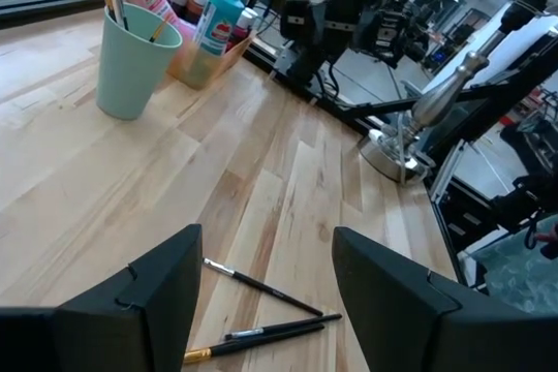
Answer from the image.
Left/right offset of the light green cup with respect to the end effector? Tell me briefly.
About 11.7 cm left.
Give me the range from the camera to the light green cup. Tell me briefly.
33.8 cm or so.
